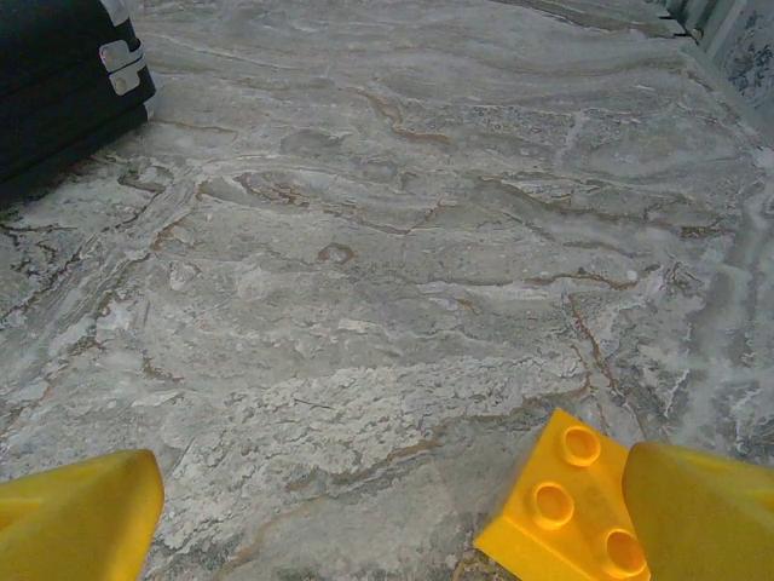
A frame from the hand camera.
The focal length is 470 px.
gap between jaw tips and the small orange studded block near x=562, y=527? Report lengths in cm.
Approximately 3.9cm

